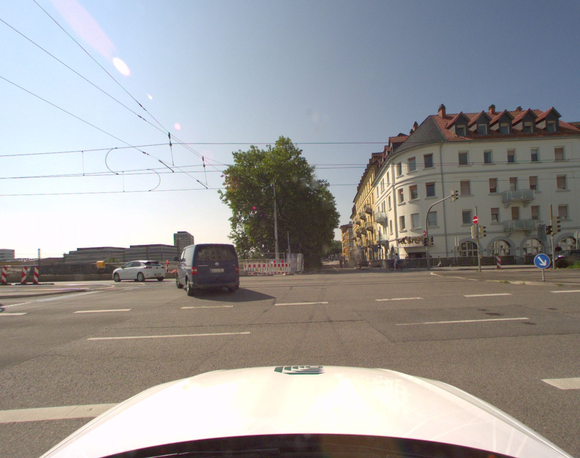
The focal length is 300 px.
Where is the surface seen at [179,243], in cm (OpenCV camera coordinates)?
(-2142, 288, 5806)

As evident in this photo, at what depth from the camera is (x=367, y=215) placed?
65475 mm

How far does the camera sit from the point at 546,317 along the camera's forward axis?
615cm

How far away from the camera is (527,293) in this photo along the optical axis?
930cm

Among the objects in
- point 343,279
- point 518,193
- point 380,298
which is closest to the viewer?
point 380,298

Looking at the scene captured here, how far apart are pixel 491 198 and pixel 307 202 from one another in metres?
21.5

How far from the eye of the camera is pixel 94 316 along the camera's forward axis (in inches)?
306

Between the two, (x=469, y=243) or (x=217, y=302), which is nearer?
(x=217, y=302)

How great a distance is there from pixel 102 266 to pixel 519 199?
1872 inches

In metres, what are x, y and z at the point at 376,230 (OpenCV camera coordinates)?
(15.86, 0.41, 54.86)

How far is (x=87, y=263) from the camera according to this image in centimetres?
3416

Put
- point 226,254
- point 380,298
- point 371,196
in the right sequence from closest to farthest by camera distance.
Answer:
point 380,298 → point 226,254 → point 371,196

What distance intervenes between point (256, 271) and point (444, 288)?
69.6 ft

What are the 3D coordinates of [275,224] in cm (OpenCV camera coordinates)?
(-171, -46, 3480)

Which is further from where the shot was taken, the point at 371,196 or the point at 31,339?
the point at 371,196

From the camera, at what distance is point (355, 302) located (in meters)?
8.73

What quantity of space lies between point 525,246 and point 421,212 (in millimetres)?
12348

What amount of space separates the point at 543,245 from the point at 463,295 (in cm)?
3446

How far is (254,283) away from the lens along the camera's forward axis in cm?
1533

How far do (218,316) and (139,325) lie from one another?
1774 millimetres

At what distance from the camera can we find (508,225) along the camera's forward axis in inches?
1328

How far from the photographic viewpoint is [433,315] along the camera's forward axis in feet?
22.0
